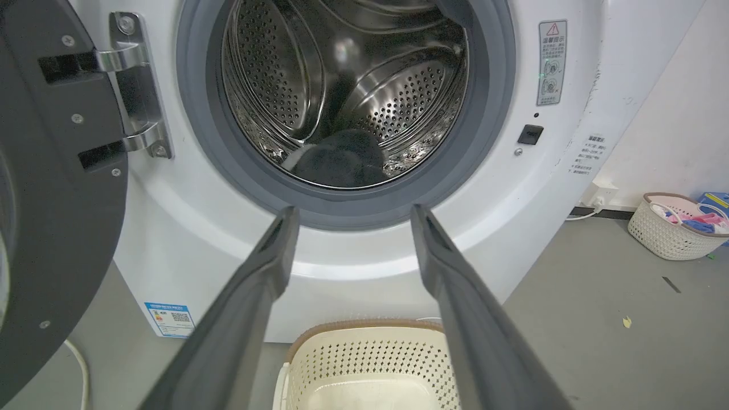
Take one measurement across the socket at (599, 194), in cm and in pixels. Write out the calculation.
Actual size ≈ 10.4 cm
Endpoints: (591, 206), (608, 182)
Size in pixels = √((608 − 591)² + (206 − 182)²) = 29 px
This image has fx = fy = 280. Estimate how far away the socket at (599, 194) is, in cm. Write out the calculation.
Distance from the camera = focal length × actual size / size in pixels = 280 × 10.4 / 29 = 100.4 cm
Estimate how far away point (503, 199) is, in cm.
35.7
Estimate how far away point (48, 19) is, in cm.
17.9
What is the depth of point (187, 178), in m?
0.332
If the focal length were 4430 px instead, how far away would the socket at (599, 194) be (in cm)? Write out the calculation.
Distance from the camera = focal length × actual size / size in pixels = 4430 × 10.4 / 29 = 1588.7 cm
